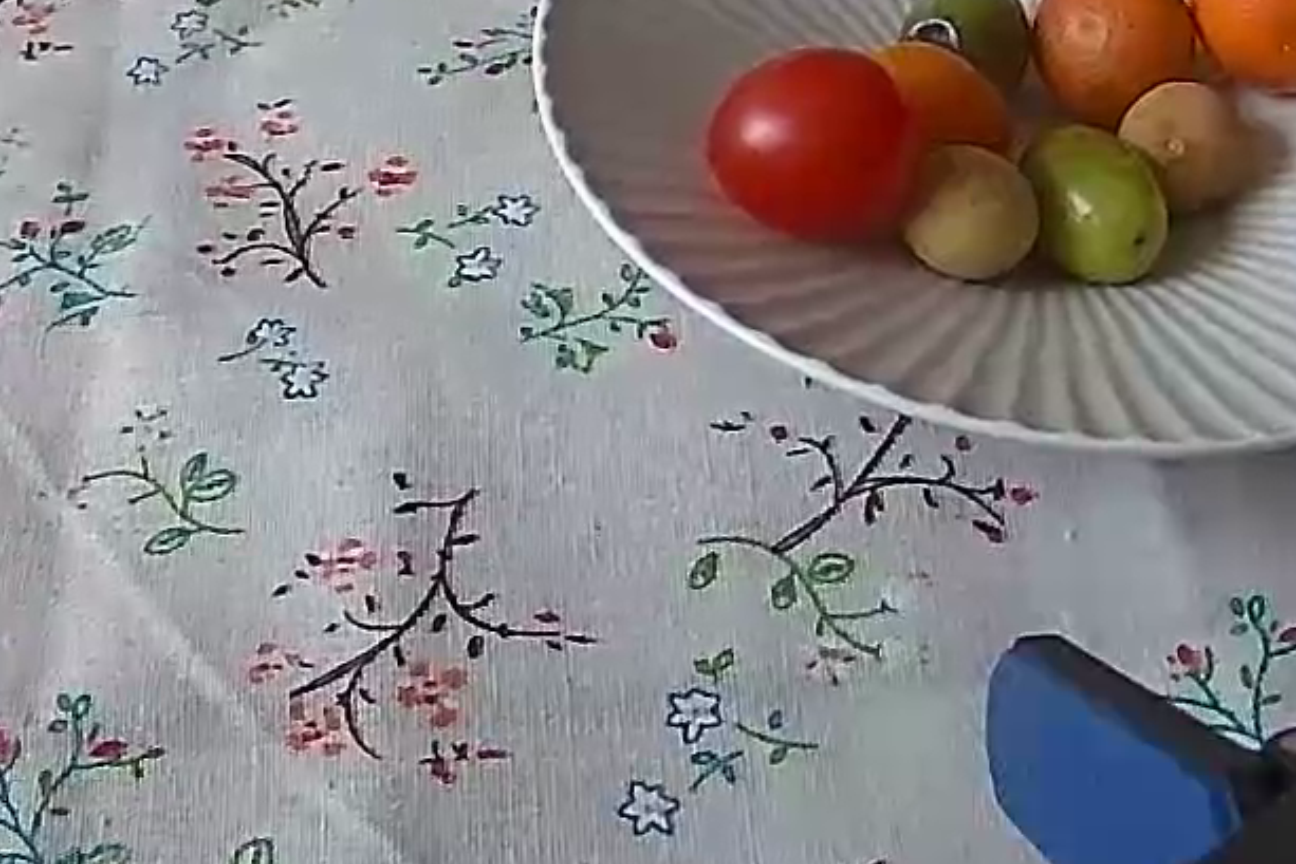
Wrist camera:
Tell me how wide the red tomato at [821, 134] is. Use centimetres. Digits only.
3.7

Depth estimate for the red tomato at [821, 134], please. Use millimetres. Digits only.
269

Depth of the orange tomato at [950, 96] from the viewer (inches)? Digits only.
11.6

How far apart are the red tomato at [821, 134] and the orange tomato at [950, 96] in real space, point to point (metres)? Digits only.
0.042

